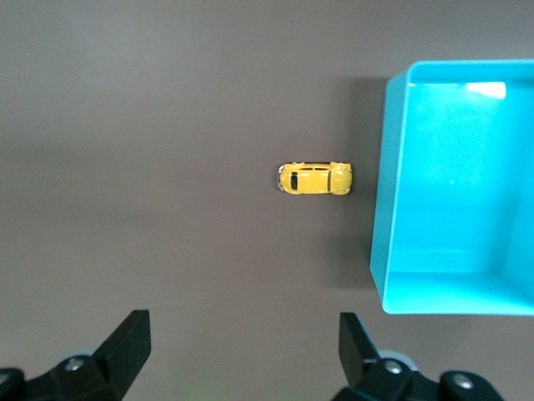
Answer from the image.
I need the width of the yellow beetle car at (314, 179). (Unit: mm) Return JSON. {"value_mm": 46}
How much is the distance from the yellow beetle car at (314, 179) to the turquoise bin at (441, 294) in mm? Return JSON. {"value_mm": 252}
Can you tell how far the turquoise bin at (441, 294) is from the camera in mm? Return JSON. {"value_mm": 468}
